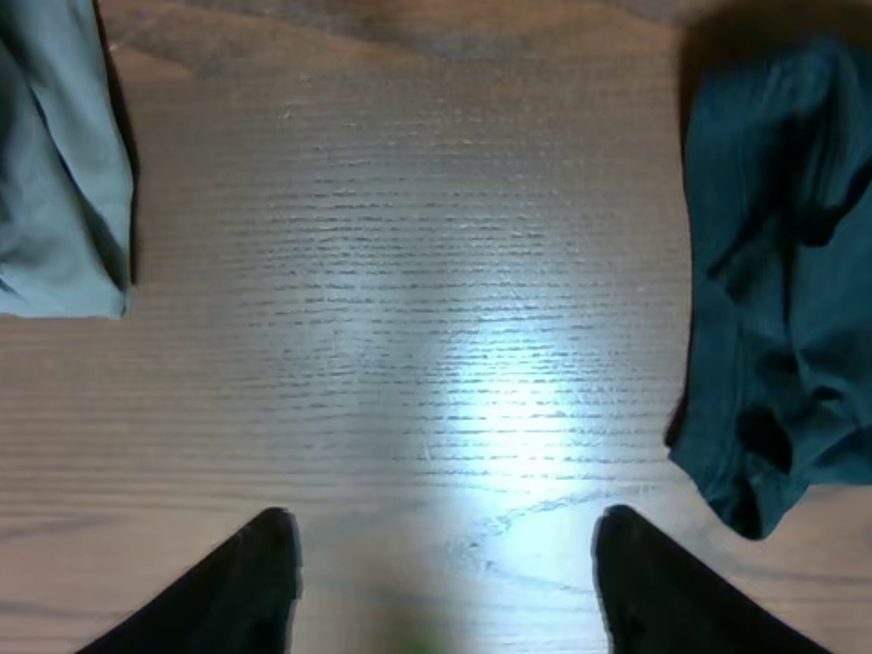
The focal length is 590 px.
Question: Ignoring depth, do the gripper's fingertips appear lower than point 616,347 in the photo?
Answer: yes

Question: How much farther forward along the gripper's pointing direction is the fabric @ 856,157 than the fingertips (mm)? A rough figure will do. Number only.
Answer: 106

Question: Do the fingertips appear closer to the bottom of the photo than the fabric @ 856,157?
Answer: yes

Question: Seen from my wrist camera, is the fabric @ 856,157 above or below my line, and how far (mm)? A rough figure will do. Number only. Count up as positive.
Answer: +42

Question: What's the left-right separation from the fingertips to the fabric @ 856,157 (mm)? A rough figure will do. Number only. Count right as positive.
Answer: +120

